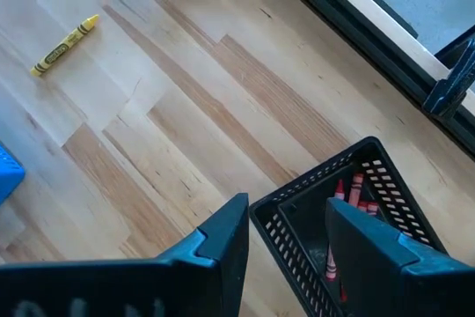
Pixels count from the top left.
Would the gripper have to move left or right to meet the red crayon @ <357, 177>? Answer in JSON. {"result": "right"}
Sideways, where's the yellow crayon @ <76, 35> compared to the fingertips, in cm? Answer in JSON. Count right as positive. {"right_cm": -20.8}
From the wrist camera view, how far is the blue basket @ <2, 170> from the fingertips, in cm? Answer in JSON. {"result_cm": 31.2}
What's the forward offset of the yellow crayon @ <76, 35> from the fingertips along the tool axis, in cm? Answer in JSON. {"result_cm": 22.1}
